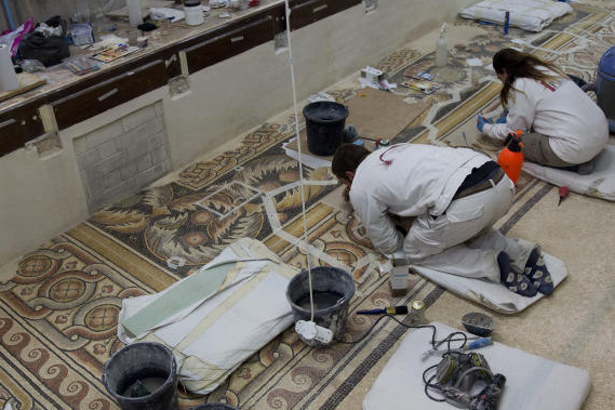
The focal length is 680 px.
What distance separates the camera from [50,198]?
3997 millimetres

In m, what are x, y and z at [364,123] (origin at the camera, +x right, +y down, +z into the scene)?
(0.44, -0.62, 5.19)

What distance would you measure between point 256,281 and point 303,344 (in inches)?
17.3

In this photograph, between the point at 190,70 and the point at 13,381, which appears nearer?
the point at 13,381

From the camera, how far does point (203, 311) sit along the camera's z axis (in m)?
3.38

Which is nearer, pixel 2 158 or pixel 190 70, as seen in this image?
pixel 2 158

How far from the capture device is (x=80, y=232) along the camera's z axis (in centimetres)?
414

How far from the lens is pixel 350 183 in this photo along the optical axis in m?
3.75

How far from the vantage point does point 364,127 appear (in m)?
5.15

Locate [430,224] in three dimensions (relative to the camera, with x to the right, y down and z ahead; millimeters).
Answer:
(645, 103, 3542)

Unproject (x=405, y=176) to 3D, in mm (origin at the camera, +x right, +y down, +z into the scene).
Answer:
(510, -145, 3506)

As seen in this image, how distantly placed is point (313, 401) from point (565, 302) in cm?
142

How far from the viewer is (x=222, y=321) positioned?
3314 millimetres

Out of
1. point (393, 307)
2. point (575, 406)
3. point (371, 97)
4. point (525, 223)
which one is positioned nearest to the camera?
point (575, 406)

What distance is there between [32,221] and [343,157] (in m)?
1.85

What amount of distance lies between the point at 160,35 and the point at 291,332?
7.62 ft

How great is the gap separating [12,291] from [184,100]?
65.6 inches

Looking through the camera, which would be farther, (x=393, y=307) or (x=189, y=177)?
(x=189, y=177)

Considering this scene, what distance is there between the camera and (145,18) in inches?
191

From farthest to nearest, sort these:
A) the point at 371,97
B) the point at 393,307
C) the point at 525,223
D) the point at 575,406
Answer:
the point at 371,97, the point at 525,223, the point at 393,307, the point at 575,406

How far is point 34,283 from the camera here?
3750 mm

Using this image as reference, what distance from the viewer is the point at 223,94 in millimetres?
4851

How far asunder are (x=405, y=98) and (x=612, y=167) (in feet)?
5.69
